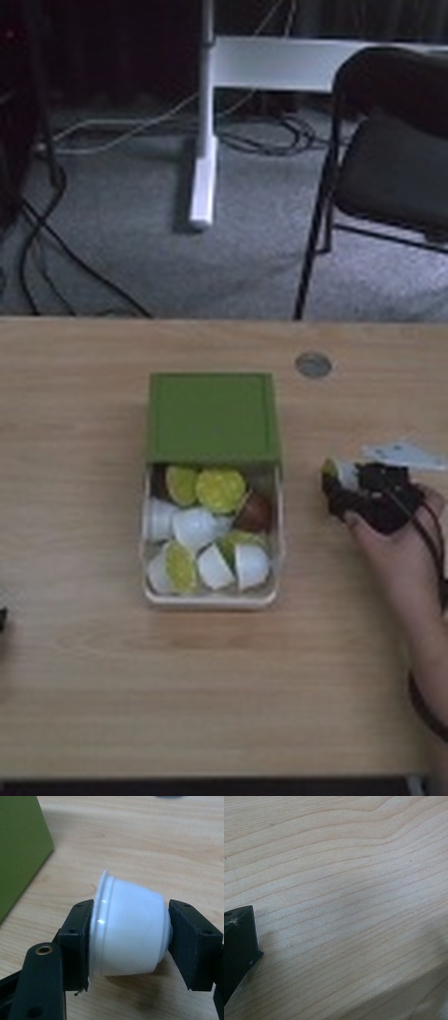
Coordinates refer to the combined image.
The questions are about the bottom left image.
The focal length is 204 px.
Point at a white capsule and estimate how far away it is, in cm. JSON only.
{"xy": [126, 931], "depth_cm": 7.8}
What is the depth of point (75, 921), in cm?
7.8
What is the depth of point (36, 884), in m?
0.157
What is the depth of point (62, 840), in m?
0.189
